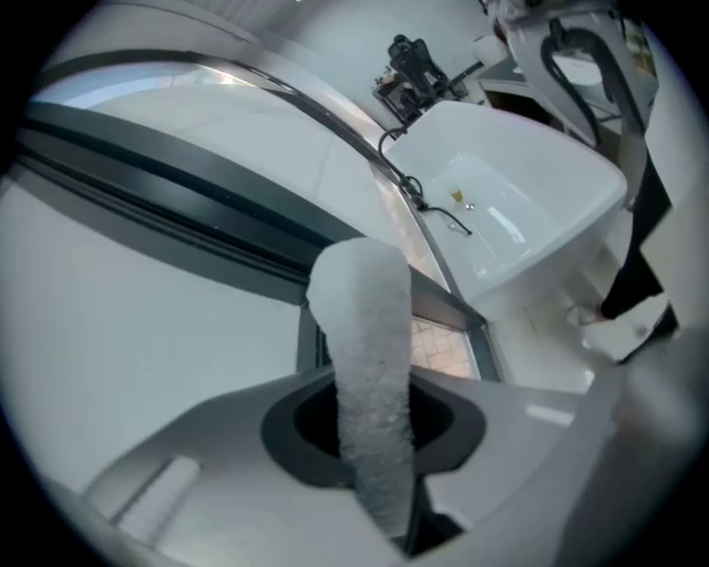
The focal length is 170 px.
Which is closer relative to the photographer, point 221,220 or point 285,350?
point 221,220

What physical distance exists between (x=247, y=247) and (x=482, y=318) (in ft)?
2.729

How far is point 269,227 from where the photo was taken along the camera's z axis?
0.549 ft

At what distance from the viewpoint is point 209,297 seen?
5.79 inches

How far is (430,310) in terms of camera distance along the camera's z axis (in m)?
0.437

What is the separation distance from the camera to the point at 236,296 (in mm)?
170

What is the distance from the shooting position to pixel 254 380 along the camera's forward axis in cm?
14.5

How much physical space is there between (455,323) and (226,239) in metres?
0.697

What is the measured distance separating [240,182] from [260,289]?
124 mm

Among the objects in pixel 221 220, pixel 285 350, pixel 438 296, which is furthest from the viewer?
pixel 438 296

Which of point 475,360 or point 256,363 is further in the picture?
point 475,360

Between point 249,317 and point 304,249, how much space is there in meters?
0.102

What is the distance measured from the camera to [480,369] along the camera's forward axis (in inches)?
23.41

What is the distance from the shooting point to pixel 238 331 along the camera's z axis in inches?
6.18

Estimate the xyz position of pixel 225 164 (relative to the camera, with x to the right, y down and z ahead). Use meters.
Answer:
(-0.141, -0.125, 0.128)

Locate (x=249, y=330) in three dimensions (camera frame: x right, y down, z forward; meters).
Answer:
(-0.122, 0.055, 0.166)

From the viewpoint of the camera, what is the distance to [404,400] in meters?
0.075

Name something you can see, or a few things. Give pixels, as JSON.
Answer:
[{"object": "white cloth", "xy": [365, 356]}]
